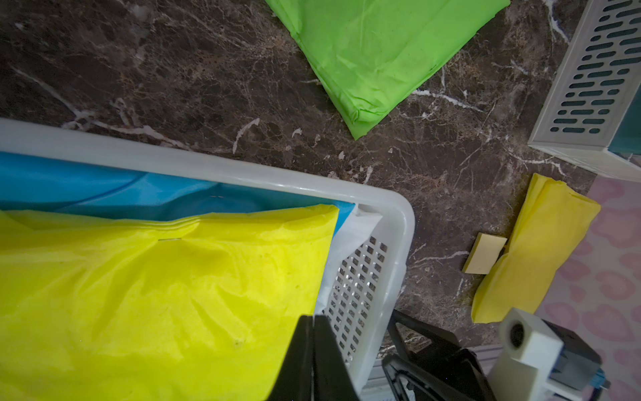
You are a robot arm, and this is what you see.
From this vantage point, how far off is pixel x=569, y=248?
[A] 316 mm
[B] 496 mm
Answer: B
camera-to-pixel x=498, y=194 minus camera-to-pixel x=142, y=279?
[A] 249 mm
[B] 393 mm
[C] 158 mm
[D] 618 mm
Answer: A
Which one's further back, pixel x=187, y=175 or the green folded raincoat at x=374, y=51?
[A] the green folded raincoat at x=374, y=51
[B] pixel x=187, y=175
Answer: A
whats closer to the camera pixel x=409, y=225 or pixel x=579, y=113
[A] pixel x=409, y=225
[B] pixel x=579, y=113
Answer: A
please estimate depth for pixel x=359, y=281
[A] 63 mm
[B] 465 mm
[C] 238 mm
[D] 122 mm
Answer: C
